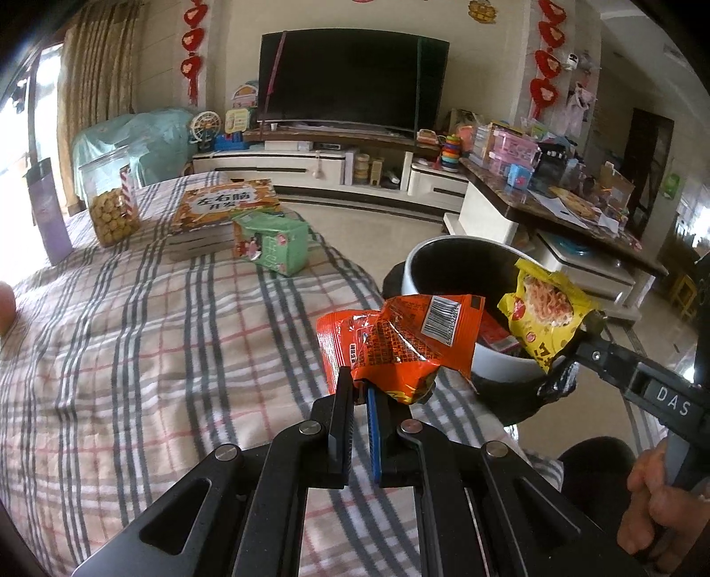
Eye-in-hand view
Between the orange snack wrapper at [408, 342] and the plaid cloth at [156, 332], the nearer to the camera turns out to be the orange snack wrapper.
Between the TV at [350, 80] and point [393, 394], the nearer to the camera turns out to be point [393, 394].
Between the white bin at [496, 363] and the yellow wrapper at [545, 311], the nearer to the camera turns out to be the yellow wrapper.
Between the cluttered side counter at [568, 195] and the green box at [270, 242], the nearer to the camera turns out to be the green box.
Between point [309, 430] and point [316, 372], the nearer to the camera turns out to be point [309, 430].
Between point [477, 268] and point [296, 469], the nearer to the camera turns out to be point [296, 469].
